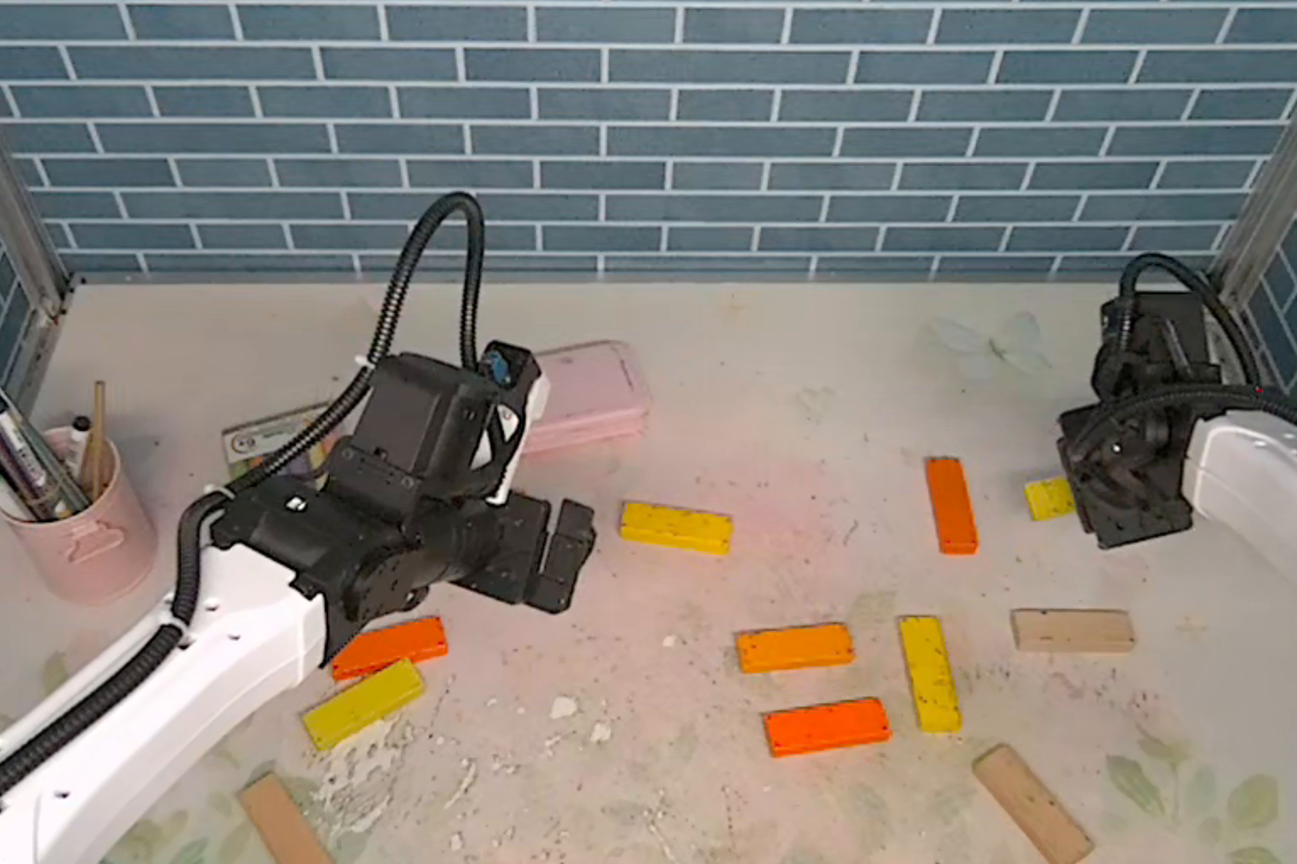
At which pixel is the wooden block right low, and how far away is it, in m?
(1054, 834), 0.884 m
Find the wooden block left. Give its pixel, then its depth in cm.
(298, 853), 87.7 cm
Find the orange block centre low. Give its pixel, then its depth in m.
(836, 722), 0.945 m
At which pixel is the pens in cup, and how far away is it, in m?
(38, 479), 0.943 m
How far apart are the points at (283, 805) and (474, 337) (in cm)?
39.7
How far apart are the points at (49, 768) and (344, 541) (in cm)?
16.0
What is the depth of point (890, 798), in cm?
90.8
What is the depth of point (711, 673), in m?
0.97
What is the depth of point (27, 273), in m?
1.23
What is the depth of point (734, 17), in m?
1.04
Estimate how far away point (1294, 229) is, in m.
1.19
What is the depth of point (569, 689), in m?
0.96
